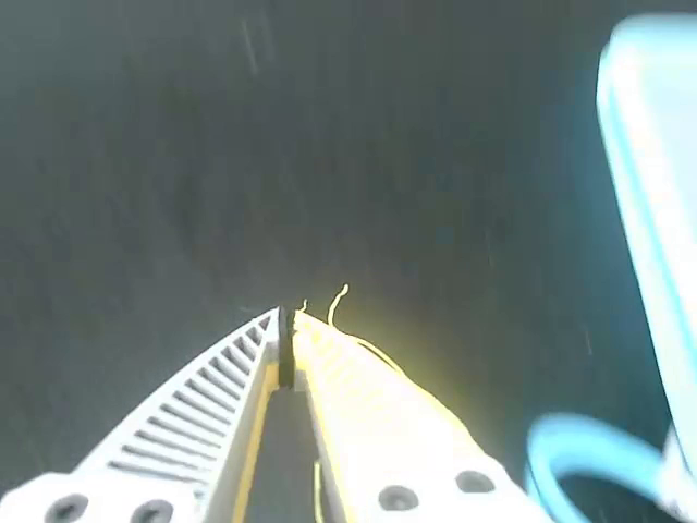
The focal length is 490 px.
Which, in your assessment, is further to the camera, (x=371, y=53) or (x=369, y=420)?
(x=371, y=53)

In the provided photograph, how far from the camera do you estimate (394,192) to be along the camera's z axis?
9.29 inches

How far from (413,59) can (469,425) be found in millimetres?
200

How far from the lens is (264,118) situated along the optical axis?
262 millimetres

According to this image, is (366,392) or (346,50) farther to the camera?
(346,50)

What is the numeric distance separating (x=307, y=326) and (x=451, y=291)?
3.91 inches

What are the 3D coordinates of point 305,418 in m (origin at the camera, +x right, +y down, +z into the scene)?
(-0.012, 0.061, 0.185)

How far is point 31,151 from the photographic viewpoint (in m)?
0.25

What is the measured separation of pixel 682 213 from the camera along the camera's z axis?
221mm

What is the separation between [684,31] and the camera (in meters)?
0.29

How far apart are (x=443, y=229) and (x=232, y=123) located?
123 mm

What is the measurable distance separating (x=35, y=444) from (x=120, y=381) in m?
0.04

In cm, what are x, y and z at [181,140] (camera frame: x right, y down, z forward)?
(-8.0, -5.9, 25.5)

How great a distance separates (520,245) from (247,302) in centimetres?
12.2

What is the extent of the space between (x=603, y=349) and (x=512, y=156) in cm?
10.1

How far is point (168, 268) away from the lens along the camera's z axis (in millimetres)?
217

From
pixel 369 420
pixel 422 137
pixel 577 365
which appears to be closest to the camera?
pixel 369 420

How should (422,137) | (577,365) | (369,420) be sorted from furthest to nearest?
(422,137) > (577,365) > (369,420)

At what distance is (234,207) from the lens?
0.23 meters

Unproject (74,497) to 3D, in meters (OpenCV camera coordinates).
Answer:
(-0.037, 0.034, 0.070)

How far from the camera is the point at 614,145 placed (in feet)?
0.80

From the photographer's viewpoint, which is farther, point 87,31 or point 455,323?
point 87,31

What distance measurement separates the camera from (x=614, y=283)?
8.26 inches
